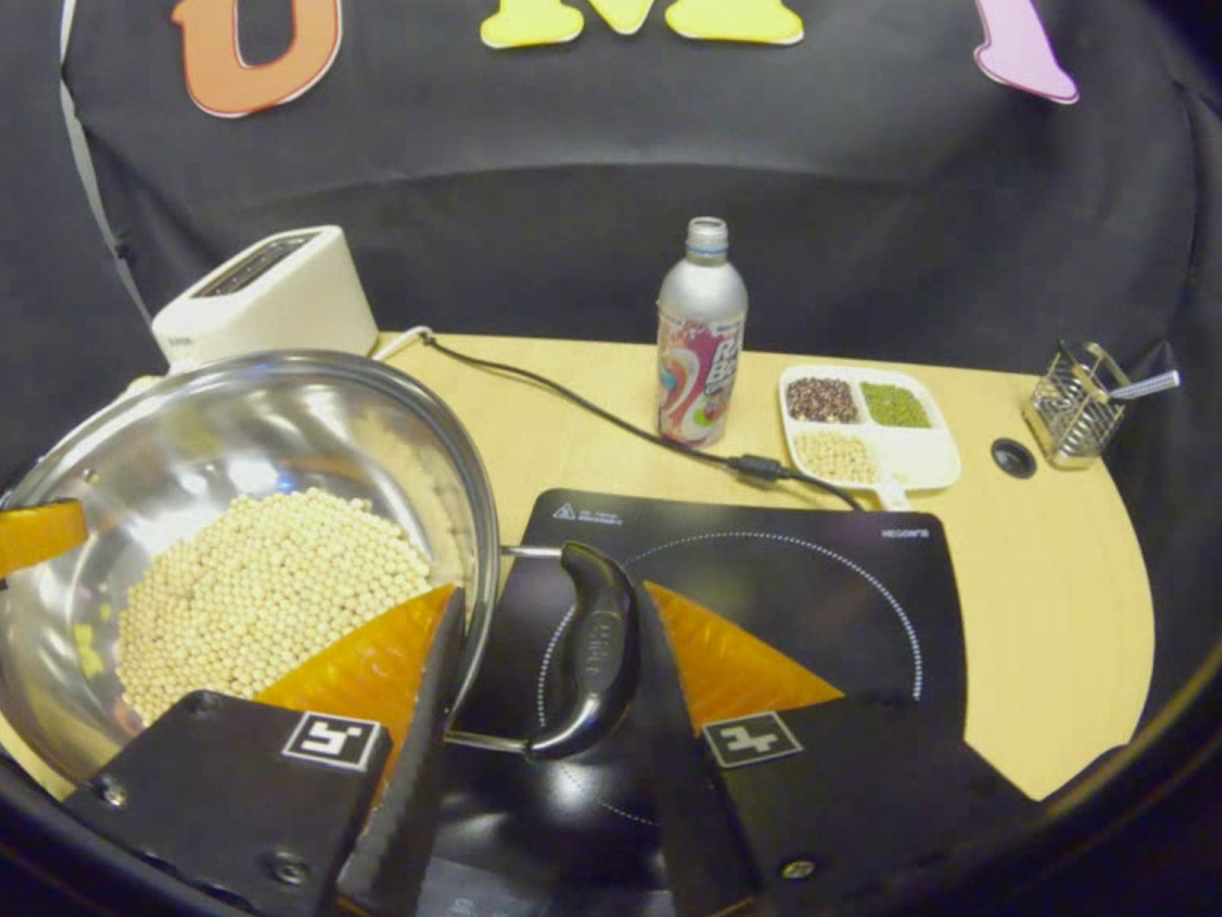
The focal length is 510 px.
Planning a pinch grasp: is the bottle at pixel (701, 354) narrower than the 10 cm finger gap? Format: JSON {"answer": true}
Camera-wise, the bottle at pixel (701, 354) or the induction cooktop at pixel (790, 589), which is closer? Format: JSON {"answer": "induction cooktop"}
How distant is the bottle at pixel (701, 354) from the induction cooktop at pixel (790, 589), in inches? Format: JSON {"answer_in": 7.5}
